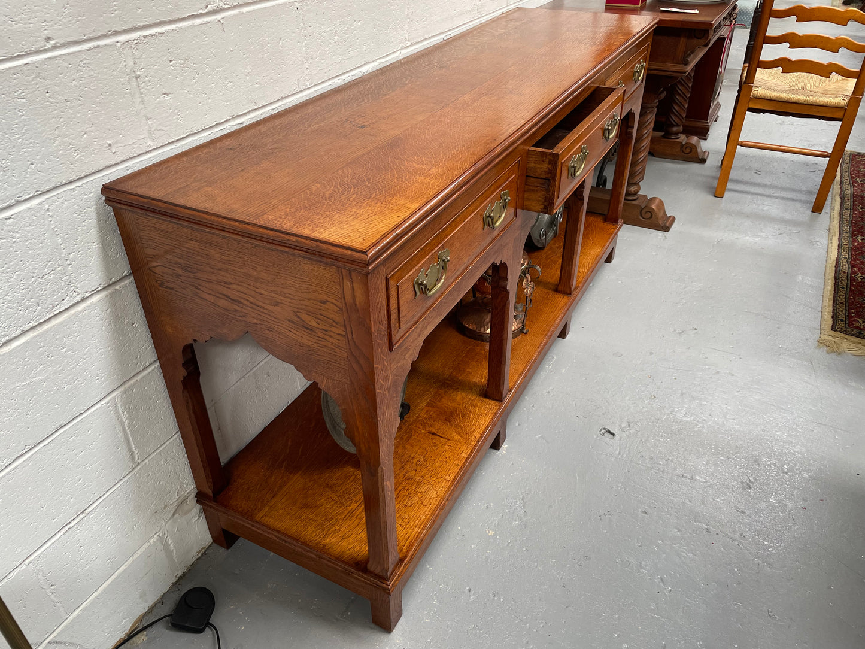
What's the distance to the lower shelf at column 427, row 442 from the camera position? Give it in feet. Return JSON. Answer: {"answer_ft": 7.0}
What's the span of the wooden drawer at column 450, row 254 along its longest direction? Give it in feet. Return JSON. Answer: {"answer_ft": 1.4}
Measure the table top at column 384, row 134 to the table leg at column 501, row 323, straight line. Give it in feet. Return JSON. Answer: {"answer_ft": 1.9}
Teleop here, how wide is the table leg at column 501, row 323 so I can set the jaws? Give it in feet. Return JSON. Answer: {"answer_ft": 0.2}
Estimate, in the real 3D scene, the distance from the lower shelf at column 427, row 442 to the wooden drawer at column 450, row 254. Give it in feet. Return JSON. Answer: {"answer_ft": 2.1}
